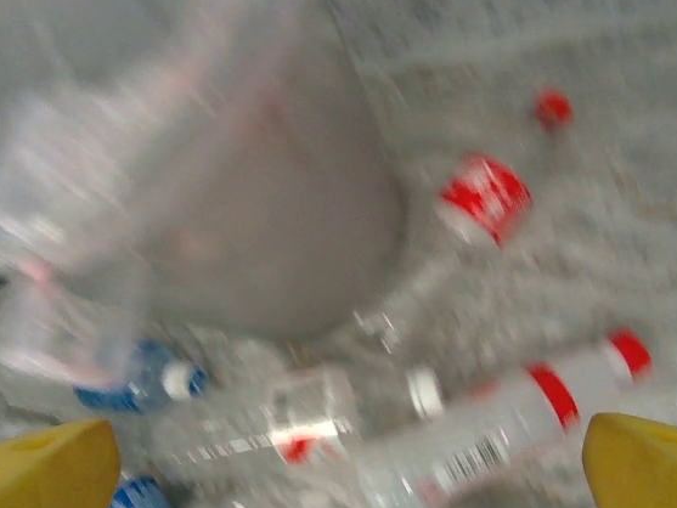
Is the spot at pixel [381, 372] further back in the scene than the long red-capped bottle at pixel [503, 425]? (Y/N)
Y
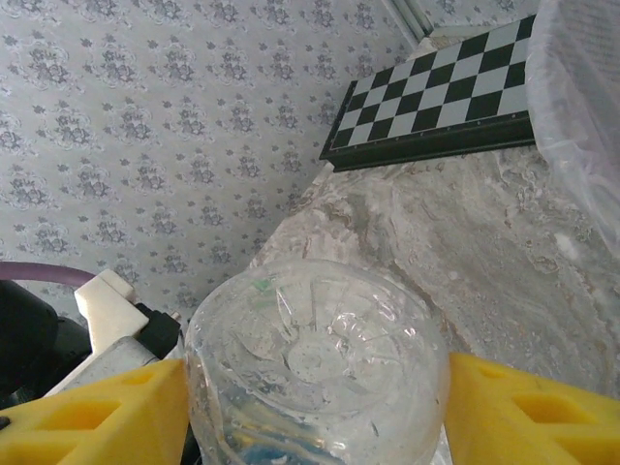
Is the spot at pixel [479, 149] further back in the scene than the spot at pixel [584, 286]? (Y/N)
Y
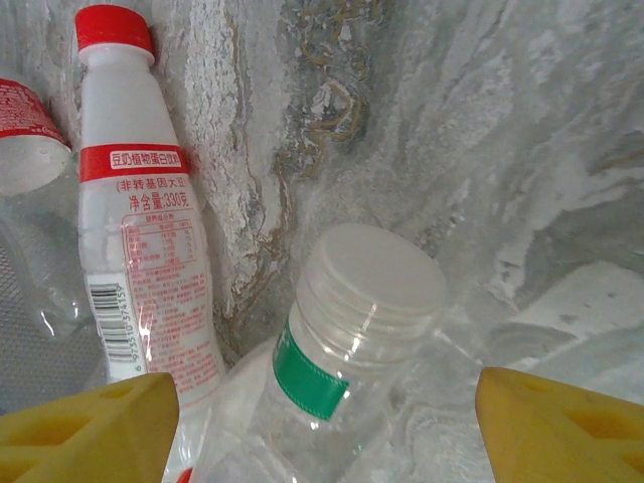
Is the white red-capped bottle at pixel [142, 243] further back in the scene than the spot at pixel [175, 412]? (Y/N)
Y
